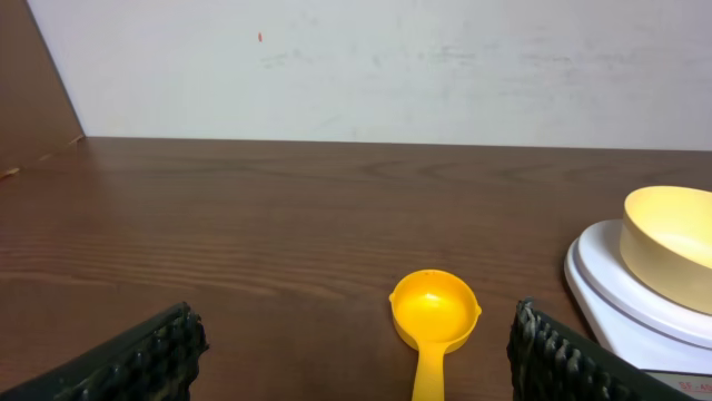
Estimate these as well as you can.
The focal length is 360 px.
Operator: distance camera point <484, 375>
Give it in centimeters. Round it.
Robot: Approx. 26 cm
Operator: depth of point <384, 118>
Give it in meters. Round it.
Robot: Approx. 0.59 m
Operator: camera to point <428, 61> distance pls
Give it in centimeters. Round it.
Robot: Approx. 54 cm
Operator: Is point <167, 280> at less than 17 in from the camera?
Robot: Yes
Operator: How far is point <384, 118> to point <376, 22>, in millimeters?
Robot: Approx. 144 mm
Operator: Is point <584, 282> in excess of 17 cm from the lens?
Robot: Yes
